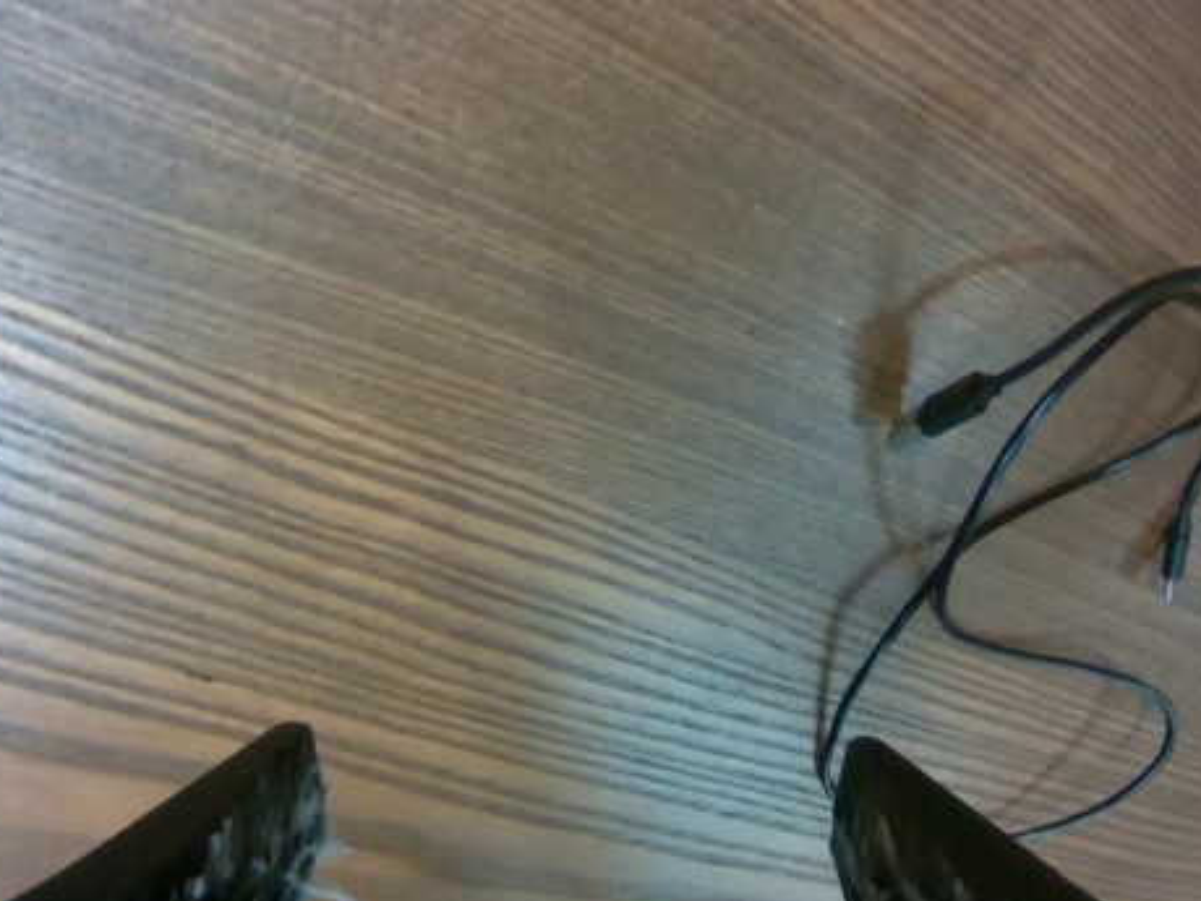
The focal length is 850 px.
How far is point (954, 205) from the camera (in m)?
0.211
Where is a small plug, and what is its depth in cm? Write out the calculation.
Position in the image: (962, 400)
Opposite edges: (918, 422), (995, 384)
Apparent span = √((995 − 918)² + (422 − 384)²) = 86 px
Real span ≈ 2.1 cm
Depth = focal length × real span / apparent span = 850 × 2.1 / 86 = 20.8 cm
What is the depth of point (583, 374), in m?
0.208
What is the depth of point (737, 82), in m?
0.184
